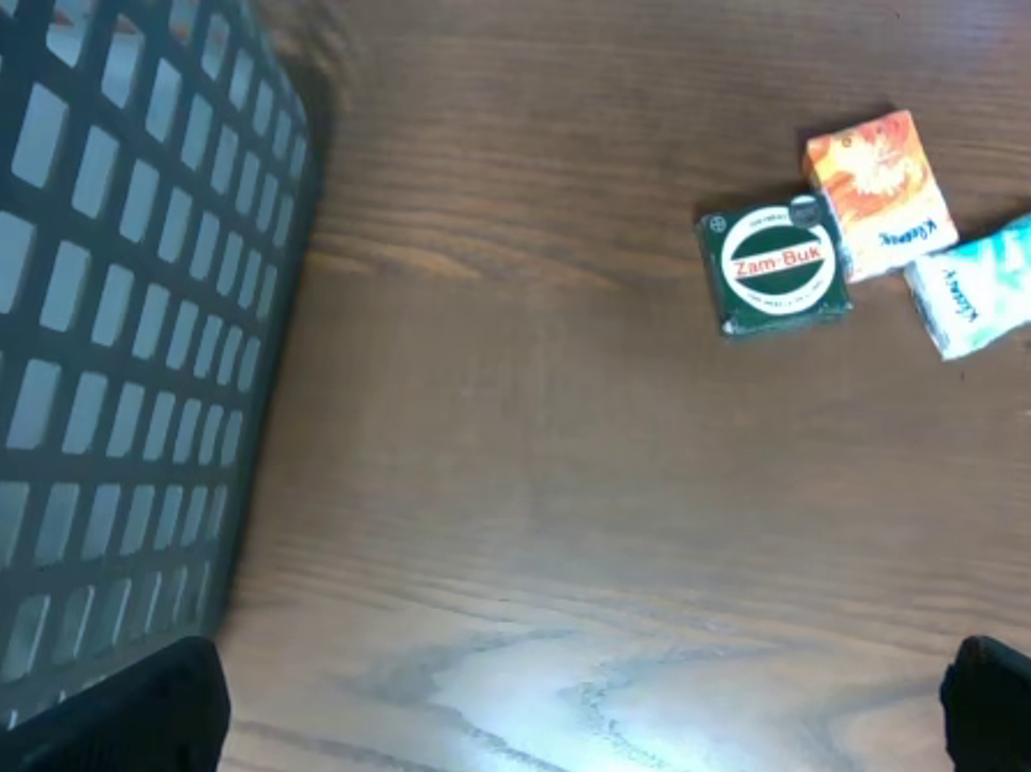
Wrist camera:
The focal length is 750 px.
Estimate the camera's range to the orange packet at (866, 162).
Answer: Maybe 37.2 cm.
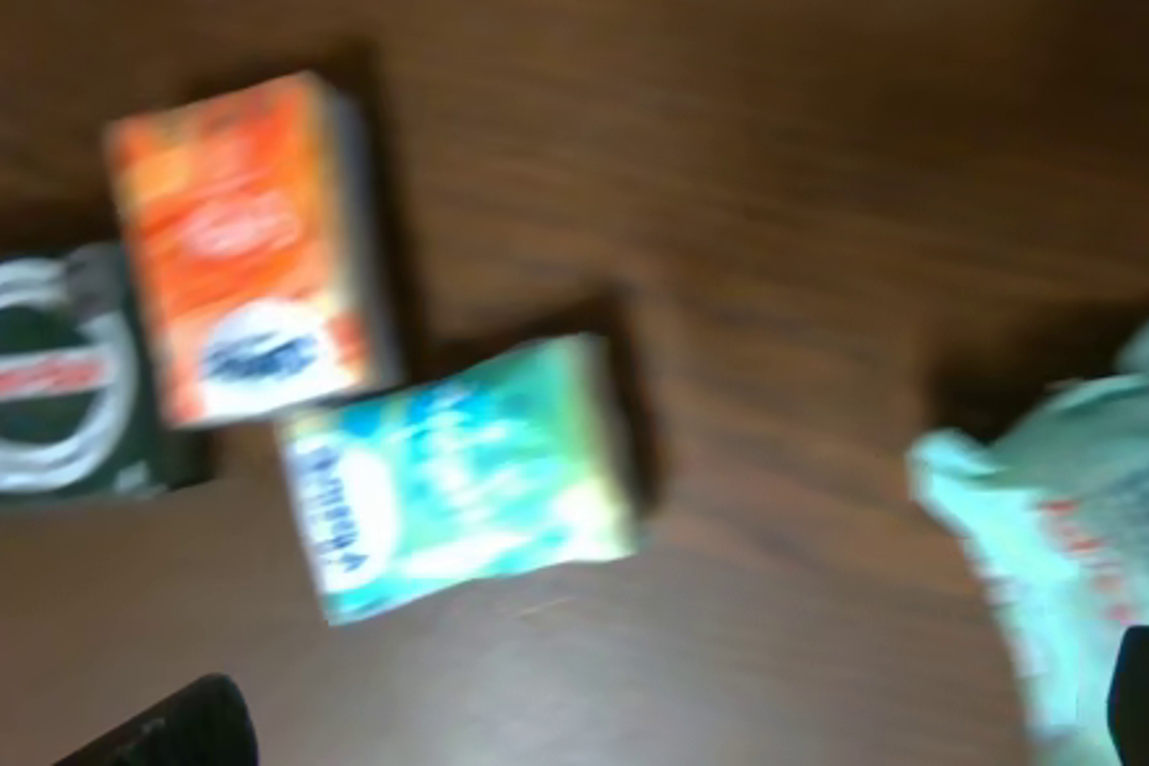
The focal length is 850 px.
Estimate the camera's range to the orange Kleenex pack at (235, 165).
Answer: Maybe 19.1 cm.
